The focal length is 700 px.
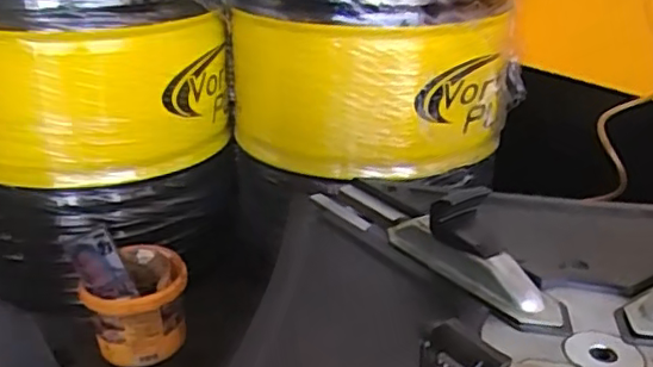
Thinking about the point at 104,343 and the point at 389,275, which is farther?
the point at 104,343

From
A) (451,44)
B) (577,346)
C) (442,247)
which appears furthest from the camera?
(451,44)

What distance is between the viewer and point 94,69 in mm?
1172

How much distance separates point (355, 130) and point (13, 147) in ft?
1.96

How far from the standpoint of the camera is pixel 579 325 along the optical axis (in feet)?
1.83

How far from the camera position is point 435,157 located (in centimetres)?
131.3

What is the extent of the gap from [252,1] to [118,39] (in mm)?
250

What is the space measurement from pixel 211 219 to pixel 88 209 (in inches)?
9.52

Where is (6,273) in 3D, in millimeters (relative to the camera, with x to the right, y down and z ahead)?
(-617, 174, 1357)

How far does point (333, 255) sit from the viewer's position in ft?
2.20

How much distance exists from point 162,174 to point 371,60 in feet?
1.46

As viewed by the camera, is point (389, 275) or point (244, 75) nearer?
point (389, 275)

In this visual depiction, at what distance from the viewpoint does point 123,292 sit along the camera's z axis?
1.19 m

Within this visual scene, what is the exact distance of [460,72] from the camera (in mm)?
1227

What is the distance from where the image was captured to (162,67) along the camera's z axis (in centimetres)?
121.3

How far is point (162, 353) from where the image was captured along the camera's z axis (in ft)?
4.02

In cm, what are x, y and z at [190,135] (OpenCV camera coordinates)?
(-25.5, -9.0, 131.1)

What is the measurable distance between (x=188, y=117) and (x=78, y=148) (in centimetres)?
20.0

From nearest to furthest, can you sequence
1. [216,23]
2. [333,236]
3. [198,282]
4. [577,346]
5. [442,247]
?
1. [577,346]
2. [442,247]
3. [333,236]
4. [216,23]
5. [198,282]

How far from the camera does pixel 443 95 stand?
48.37 inches

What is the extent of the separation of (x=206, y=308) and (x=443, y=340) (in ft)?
3.73

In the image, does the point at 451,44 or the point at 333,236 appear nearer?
the point at 333,236

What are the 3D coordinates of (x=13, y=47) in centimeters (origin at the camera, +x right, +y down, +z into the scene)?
(-50.7, -22.1, 114.2)
